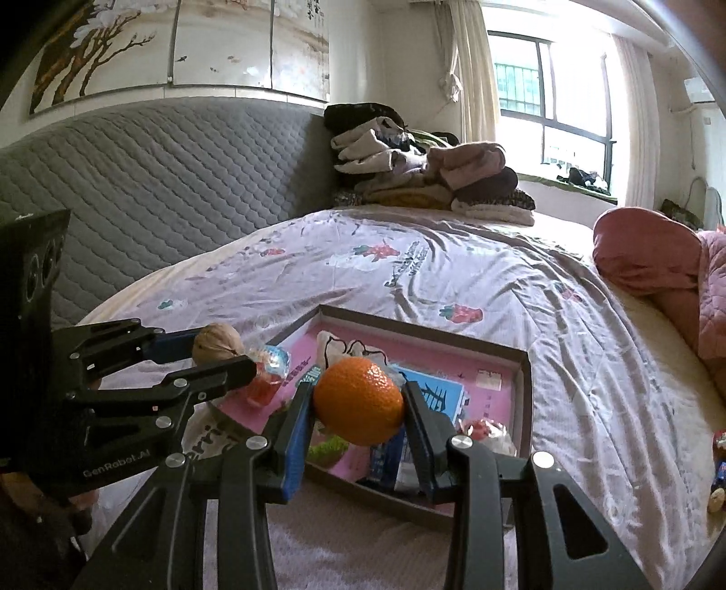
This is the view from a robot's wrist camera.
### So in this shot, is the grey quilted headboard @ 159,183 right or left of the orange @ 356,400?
left

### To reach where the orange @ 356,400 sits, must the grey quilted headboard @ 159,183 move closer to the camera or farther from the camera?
closer

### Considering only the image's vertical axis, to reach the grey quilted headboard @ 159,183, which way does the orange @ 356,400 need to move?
up

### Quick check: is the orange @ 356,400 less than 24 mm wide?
no

